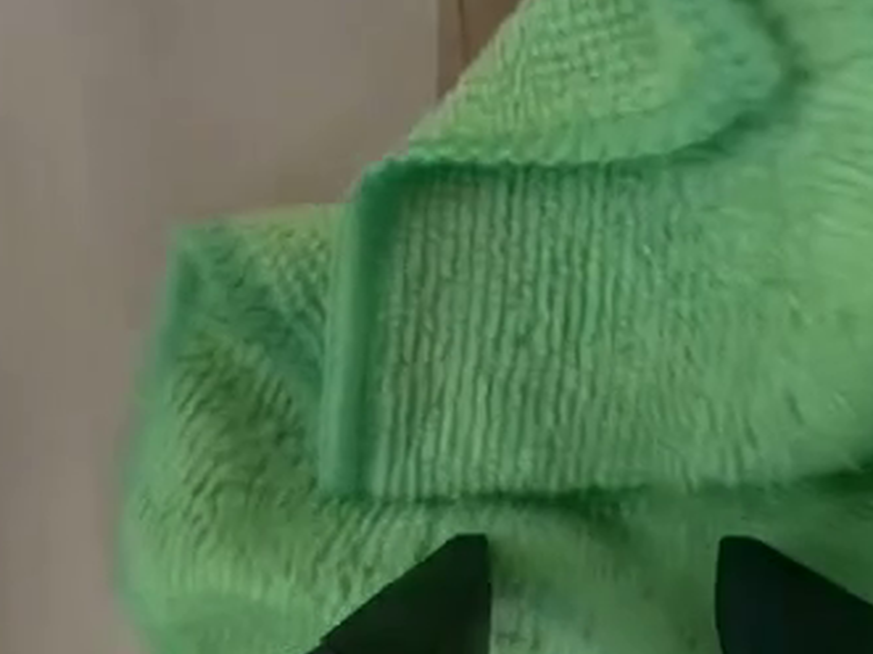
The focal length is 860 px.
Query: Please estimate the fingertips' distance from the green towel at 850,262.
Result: I'd put it at 4.8 cm.
